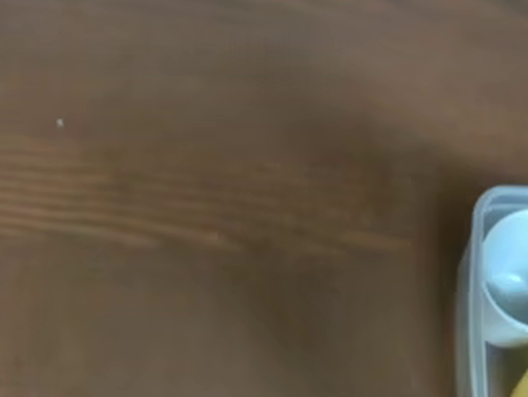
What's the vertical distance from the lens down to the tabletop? 43.5cm
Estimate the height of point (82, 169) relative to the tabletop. 0.0cm
